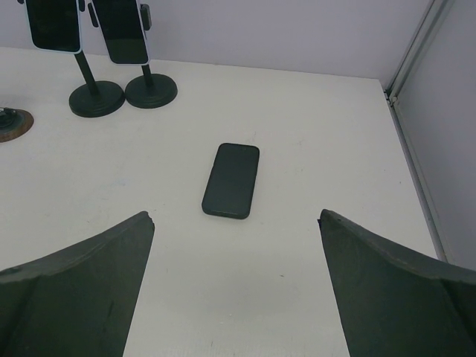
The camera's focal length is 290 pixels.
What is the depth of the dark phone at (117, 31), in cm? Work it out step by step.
True size ~ 7.0 cm
Endpoints: (103, 35), (142, 27)
Size in the image = sqrt((142 - 103)**2 + (35 - 27)**2) = 40 px
Depth = focal length * true size / size in the image = 290 * 7.0 / 40 = 50.8 cm
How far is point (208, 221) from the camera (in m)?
0.440
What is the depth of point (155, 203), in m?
0.458
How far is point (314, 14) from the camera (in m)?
0.610
